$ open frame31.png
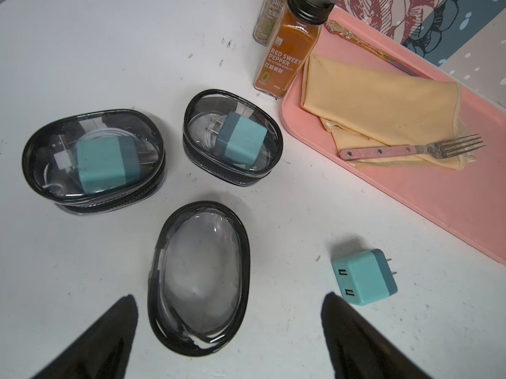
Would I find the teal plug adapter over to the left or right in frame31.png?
right
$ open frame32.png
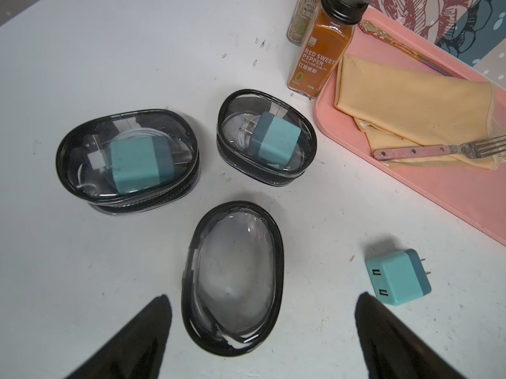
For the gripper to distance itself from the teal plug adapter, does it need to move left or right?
left
